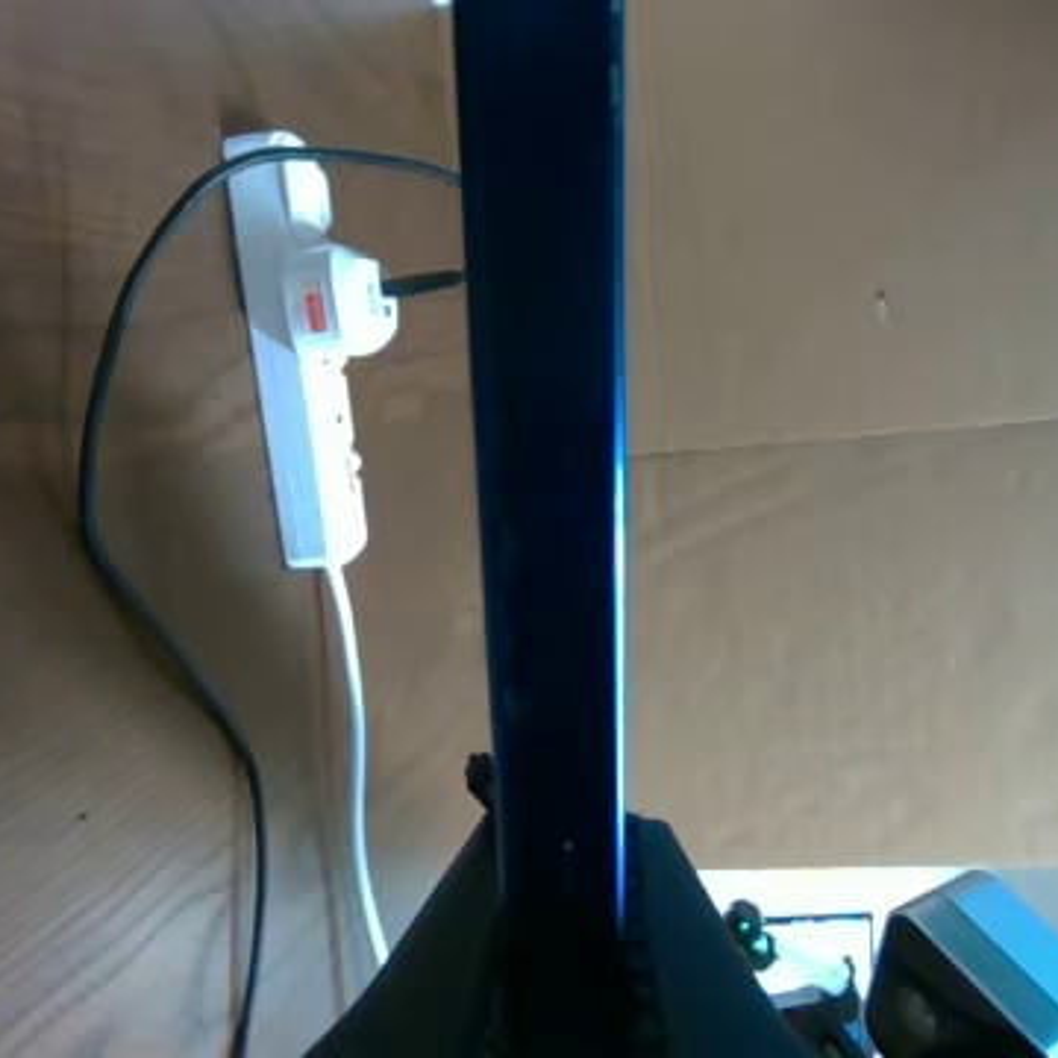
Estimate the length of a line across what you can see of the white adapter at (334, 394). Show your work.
Actual size: about 19.1 cm
Opposite edges: (298, 164), (359, 550)
Size in pixels = sqrt((359 - 298)^2 + (550 - 164)^2) = 391 px
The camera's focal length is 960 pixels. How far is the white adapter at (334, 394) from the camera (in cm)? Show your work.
Depth = focal length * actual size / size in pixels = 960 * 19.1 / 391 = 46.9 cm
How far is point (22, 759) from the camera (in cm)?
28.7
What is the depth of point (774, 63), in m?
0.816
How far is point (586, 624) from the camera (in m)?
0.064
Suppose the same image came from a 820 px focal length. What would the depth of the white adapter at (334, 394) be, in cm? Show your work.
Depth = focal length * actual size / size in pixels = 820 * 19.1 / 391 = 40.1 cm
